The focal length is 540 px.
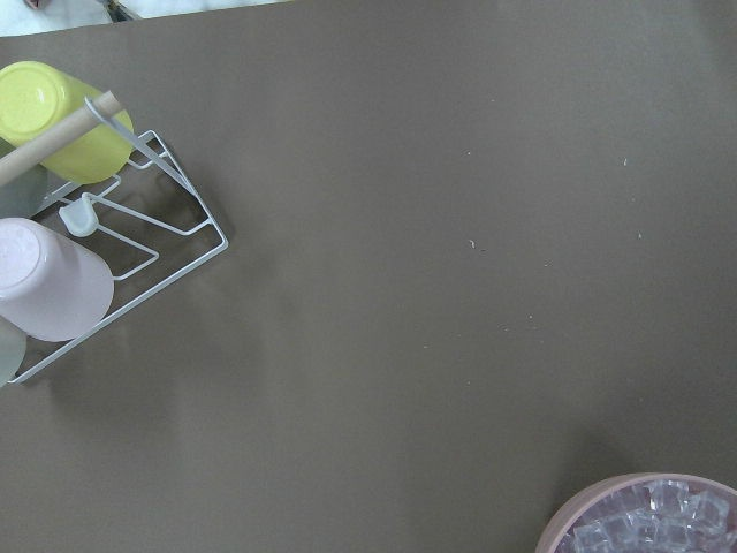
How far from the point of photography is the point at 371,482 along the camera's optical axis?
46.8cm

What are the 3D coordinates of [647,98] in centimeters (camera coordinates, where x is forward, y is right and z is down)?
(51.3, 26.7, -17.4)

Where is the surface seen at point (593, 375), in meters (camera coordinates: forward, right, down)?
(0.479, 0.201, 0.085)

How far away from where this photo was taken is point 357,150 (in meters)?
0.508

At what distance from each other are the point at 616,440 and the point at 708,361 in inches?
4.39

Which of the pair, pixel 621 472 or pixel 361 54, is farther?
pixel 361 54

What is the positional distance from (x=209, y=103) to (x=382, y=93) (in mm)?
168

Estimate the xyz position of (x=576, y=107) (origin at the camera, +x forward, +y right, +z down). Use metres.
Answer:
(0.512, 0.198, -0.164)

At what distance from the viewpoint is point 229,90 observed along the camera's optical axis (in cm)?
51.7

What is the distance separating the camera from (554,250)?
494mm

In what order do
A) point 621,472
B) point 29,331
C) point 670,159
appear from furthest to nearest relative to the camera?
point 670,159, point 621,472, point 29,331

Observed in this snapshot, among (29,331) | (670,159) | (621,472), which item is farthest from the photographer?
(670,159)

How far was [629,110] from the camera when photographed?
1.678 feet

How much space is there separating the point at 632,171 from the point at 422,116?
0.205 meters

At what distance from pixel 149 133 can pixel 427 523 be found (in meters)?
0.435

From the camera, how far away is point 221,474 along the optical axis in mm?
470

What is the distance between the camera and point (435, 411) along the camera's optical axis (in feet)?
1.562

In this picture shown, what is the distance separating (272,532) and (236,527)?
0.103 ft

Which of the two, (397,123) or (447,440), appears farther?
(397,123)

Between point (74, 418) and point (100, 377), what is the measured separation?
0.139ft

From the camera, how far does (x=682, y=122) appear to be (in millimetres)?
509

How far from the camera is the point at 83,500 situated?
0.467m

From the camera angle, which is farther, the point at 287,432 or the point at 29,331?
the point at 287,432
